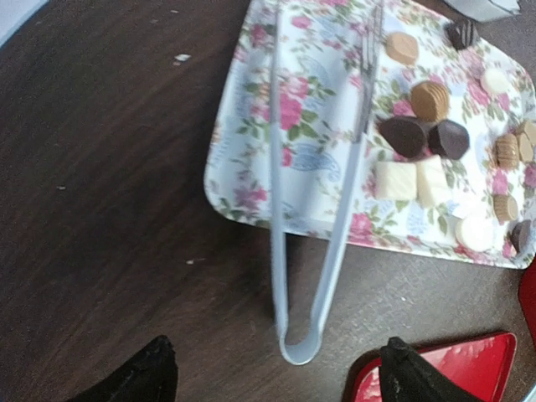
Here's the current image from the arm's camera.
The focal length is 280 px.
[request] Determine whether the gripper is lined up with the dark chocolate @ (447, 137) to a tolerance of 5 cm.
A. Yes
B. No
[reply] B
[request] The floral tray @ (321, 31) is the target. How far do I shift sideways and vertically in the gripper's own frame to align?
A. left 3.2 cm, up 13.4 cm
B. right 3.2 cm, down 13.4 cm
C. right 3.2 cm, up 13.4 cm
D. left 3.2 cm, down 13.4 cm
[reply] C
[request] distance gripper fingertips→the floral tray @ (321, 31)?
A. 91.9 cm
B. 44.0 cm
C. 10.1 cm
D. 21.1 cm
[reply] D
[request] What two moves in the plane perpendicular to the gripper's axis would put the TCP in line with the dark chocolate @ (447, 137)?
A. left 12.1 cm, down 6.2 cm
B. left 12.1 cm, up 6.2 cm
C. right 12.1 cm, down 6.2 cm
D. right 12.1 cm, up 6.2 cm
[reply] D
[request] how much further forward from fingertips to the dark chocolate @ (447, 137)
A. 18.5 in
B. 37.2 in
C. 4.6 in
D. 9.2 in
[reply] C
